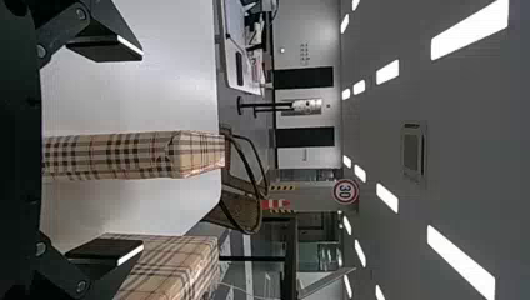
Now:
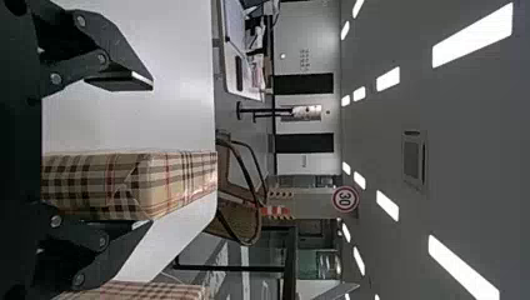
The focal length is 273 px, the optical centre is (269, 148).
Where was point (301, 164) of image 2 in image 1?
[302, 158]
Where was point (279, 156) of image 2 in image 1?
[280, 151]
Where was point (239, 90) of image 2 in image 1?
[240, 85]
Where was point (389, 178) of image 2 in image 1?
[389, 170]
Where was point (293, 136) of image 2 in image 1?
[293, 130]
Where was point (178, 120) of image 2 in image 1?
[186, 113]
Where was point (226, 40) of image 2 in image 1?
[227, 37]
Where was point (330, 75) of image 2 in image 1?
[330, 69]
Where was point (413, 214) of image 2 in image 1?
[412, 206]
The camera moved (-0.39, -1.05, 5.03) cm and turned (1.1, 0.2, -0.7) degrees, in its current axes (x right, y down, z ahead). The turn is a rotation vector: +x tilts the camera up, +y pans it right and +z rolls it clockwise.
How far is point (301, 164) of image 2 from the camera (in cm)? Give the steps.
Same point in image 1: (302, 158)
Lens distortion: small
Corrected for the turn = (302, 158) rotated by (-1.1, -0.2, 0.7) degrees = (301, 164)
Disparity in x = 301 - 301 = 0 px, too small to triangulate
Depth by eye ≈ 991.0 cm
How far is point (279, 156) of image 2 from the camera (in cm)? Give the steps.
Same point in image 1: (280, 151)
Lens distortion: small
Corrected for the turn = (280, 151) rotated by (-1.1, -0.2, 0.7) degrees = (279, 156)
Disparity in x = 279 - 279 = 0 px, too small to triangulate
Depth by eye ≈ 990.4 cm
